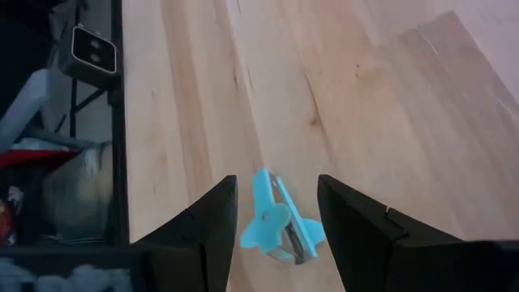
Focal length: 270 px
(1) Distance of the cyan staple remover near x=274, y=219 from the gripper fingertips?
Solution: 0.018 metres
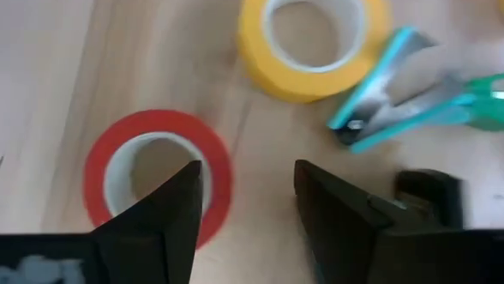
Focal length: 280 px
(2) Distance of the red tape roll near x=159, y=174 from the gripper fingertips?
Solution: 0.046 metres
